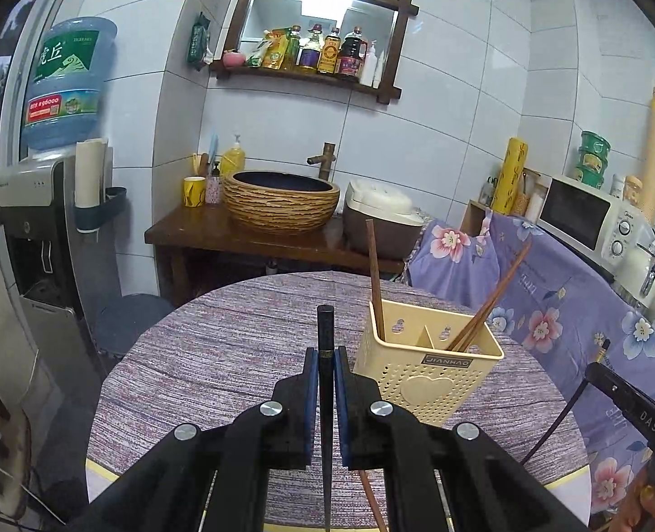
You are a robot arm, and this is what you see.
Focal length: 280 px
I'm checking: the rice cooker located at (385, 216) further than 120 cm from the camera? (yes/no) No.
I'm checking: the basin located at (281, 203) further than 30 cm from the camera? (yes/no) Yes.
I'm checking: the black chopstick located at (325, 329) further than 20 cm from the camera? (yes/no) No.
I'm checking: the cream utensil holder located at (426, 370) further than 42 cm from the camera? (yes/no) No.
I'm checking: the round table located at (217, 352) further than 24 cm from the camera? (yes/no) Yes.
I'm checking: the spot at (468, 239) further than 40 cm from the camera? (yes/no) Yes.
